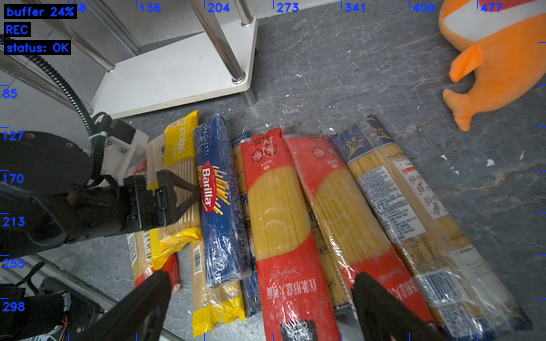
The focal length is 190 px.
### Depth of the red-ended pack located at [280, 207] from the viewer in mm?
The depth of the red-ended pack located at [280, 207] is 261 mm.

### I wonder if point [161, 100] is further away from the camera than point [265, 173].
Yep

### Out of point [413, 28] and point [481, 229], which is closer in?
Of point [481, 229] and point [413, 28], the one nearer the lens is point [481, 229].

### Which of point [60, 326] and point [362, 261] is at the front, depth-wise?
Of the two, point [60, 326] and point [362, 261], the one nearest the camera is point [362, 261].

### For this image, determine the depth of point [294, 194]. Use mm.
The z-distance from the camera to point [294, 194] is 264 mm.

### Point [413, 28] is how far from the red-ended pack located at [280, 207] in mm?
The estimated distance from point [413, 28] to the red-ended pack located at [280, 207] is 412 mm.

